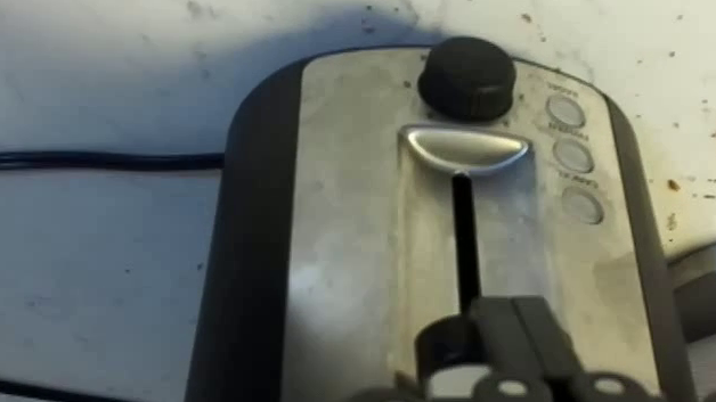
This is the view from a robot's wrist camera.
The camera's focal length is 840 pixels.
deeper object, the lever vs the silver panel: the lever
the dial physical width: 2.7 centimetres
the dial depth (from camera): 23.4 centimetres
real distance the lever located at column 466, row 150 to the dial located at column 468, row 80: 2.0 centimetres
